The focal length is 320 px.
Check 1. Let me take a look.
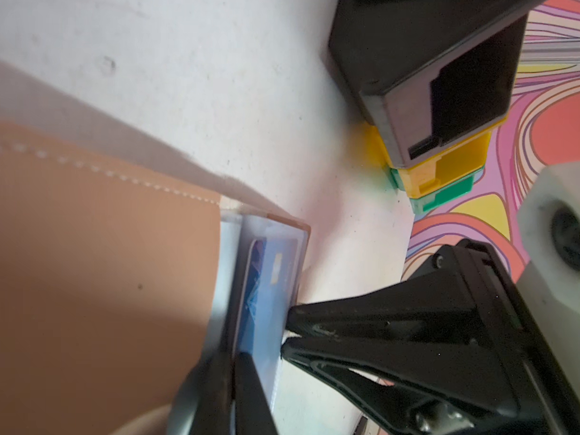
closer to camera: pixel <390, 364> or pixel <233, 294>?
Pixel <233, 294>
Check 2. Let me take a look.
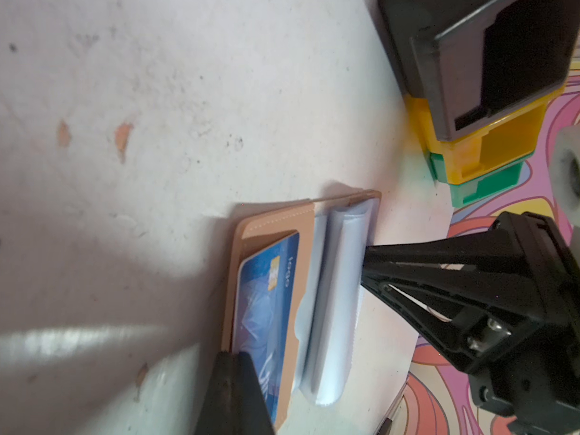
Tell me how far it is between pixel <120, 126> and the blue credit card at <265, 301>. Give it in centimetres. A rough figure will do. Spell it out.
Eight centimetres
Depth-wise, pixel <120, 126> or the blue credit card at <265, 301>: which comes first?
Pixel <120, 126>
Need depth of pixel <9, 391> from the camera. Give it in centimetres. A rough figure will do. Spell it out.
Six centimetres
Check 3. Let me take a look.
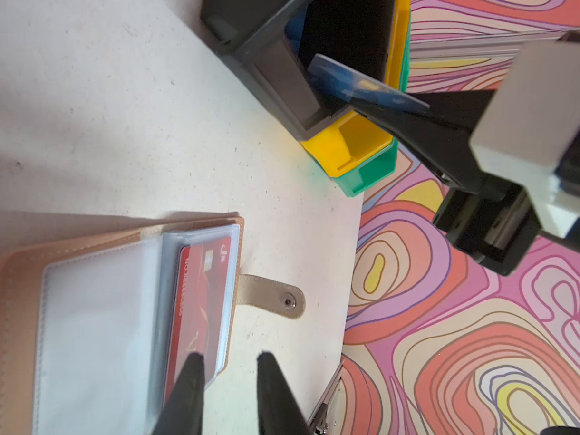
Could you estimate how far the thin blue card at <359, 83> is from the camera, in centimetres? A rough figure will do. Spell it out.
Eighteen centimetres
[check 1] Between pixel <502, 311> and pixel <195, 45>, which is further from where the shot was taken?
Pixel <502, 311>
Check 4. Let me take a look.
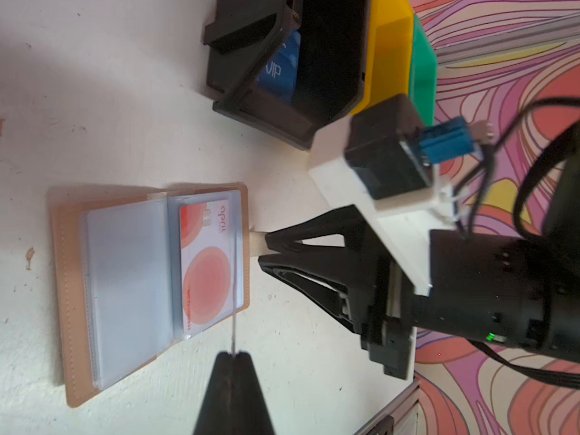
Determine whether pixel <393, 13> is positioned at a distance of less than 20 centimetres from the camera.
No
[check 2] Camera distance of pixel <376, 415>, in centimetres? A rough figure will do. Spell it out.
Fifty-two centimetres
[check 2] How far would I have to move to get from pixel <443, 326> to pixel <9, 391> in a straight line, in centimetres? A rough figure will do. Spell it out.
Twenty-one centimetres
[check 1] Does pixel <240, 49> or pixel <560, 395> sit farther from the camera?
Pixel <560, 395>
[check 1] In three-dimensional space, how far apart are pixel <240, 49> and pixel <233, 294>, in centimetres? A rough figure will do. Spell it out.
Seven centimetres
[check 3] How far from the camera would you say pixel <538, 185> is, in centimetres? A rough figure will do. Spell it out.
Ten centimetres
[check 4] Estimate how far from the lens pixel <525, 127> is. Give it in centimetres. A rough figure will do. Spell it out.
Seventy-seven centimetres
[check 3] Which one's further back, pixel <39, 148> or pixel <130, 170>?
Pixel <130, 170>
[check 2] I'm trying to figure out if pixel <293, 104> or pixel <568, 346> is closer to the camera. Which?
Pixel <293, 104>
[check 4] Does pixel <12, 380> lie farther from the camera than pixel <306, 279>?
No
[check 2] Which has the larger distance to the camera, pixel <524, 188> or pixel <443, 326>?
Pixel <524, 188>
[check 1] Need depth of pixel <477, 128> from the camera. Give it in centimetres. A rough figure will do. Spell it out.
Twenty-three centimetres
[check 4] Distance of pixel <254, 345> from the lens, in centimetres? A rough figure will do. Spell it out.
Thirty-one centimetres
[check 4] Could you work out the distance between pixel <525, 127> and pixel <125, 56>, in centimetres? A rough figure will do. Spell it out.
Eighty-four centimetres
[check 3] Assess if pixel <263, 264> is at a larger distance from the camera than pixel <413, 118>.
Yes
